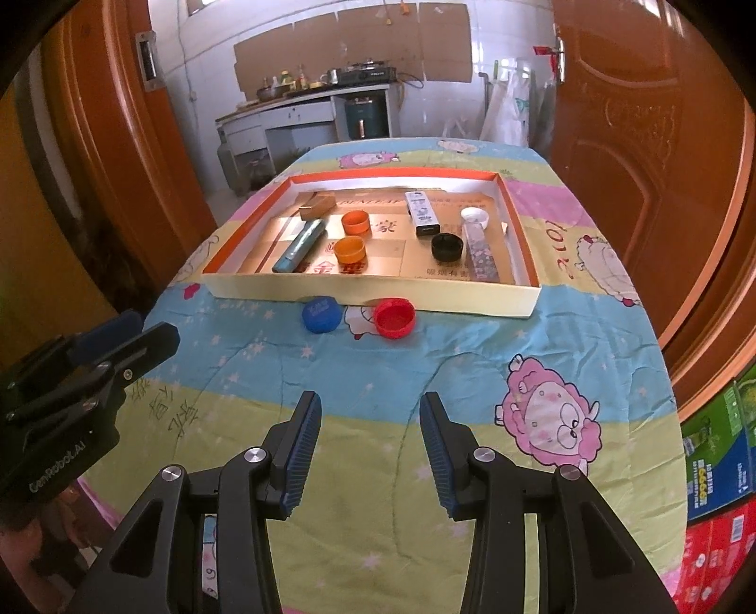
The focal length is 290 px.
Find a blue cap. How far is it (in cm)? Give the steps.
Pixel: (321, 314)
Endpoints: (302, 314), (342, 314)
Apparent size = 342 - 302 = 40 px
True size ~ 3.1 cm
Depth = focal length * true size / apparent size = 290 * 3.1 / 40 = 22.5 cm
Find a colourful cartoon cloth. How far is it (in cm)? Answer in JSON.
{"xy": [571, 384], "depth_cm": 16.5}
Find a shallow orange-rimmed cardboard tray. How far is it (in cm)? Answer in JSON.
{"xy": [255, 280], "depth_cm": 23.6}
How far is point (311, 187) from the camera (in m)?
0.39
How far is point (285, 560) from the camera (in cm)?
11.8
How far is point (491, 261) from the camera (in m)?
0.22
